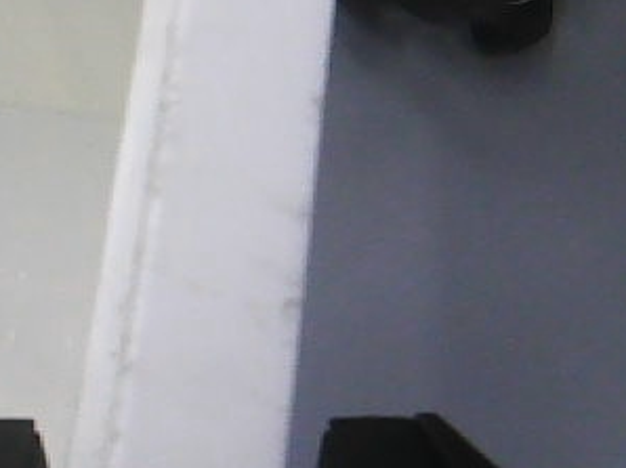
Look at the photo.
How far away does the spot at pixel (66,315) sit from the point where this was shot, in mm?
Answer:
~317 millimetres
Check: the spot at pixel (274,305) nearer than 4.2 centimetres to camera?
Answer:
No
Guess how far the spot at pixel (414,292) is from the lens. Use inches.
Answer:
~49.6 inches
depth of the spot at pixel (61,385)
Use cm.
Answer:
~27.2 centimetres
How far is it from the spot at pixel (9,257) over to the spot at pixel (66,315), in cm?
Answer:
~2.6 centimetres
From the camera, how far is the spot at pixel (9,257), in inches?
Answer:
~12.4 inches
